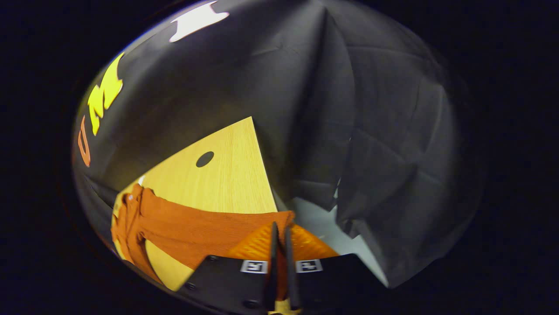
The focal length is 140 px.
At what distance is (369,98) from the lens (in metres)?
0.32

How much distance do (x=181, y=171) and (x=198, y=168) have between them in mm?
68

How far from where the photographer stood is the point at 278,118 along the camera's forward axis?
438mm

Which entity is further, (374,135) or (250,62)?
(374,135)

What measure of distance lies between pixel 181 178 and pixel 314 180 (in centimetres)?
59.1

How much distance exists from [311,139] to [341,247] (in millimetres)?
720

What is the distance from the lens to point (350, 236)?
635 millimetres

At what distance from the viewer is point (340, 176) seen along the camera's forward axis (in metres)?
0.63

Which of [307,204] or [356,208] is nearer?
[356,208]

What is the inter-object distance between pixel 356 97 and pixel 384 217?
0.51 metres

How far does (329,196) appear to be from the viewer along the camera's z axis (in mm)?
749

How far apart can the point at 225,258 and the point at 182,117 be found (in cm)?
44.3

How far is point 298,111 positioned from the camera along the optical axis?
43.4cm

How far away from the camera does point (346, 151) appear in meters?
0.53

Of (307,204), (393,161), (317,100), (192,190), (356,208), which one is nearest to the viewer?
(192,190)

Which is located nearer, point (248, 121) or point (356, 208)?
point (248, 121)

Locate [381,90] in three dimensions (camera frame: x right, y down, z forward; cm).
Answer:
(27.6, -21.7, 26.2)

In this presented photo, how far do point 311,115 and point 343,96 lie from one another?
141 mm

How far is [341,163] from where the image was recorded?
22.81 inches

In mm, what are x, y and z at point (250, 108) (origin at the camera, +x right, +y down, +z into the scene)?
(-88, -180, 394)

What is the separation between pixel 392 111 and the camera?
0.857 ft

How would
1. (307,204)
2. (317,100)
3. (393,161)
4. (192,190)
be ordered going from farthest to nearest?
(307,204), (317,100), (393,161), (192,190)

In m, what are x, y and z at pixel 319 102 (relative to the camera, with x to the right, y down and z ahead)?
(0.131, -0.223, 0.421)
